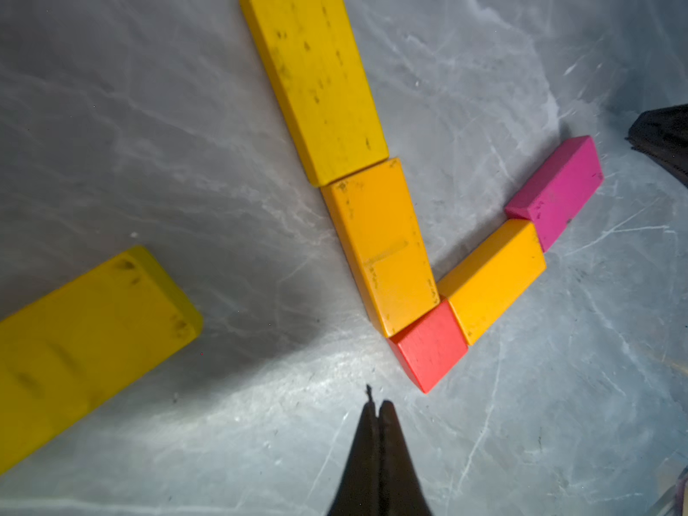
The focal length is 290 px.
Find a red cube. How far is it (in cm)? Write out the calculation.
Location: (428, 349)
Endpoints: (404, 369), (460, 329)
Span in pixels = sqrt((460 - 404)^2 + (369 - 329)^2) = 69 px
True span: about 3.1 cm
Distance = focal length * true span / span in pixels = 290 * 3.1 / 69 = 13.0 cm
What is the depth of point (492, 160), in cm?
14.8
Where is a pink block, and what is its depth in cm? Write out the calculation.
Location: (557, 192)
Endpoints: (538, 169), (582, 208)
Span in pixels = sqrt((582 - 538)^2 + (208 - 169)^2) = 59 px
True span: about 3.4 cm
Distance = focal length * true span / span in pixels = 290 * 3.4 / 59 = 16.7 cm
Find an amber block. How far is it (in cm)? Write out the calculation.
Location: (384, 241)
Endpoints: (358, 172), (416, 320)
Span in pixels = sqrt((416 - 358)^2 + (320 - 172)^2) = 159 px
True span: about 6.1 cm
Distance = focal length * true span / span in pixels = 290 * 6.1 / 159 = 11.1 cm
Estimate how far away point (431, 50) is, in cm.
12.4
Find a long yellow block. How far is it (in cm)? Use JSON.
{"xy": [316, 84], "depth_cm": 9.2}
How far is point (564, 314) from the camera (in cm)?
19.5
